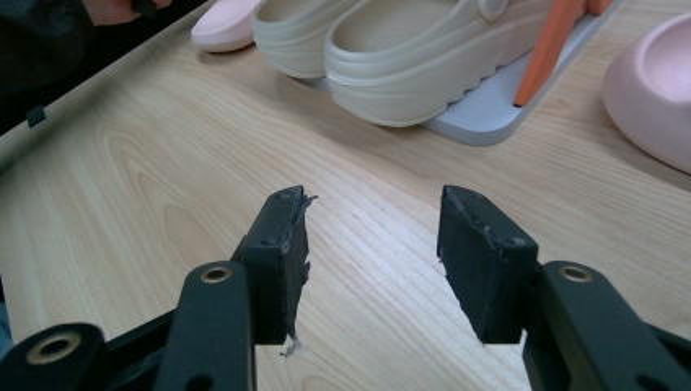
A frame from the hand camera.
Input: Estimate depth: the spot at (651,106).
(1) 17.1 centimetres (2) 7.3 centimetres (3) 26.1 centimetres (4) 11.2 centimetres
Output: 1
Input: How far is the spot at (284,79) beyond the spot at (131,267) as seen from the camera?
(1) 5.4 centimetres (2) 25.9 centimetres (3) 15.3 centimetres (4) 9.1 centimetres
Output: 4
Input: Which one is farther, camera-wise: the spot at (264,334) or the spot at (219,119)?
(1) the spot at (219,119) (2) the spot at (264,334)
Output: 1
